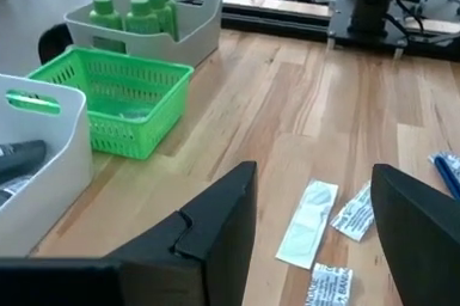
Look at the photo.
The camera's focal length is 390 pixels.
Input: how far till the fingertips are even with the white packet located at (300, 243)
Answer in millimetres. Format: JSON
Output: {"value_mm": 162}
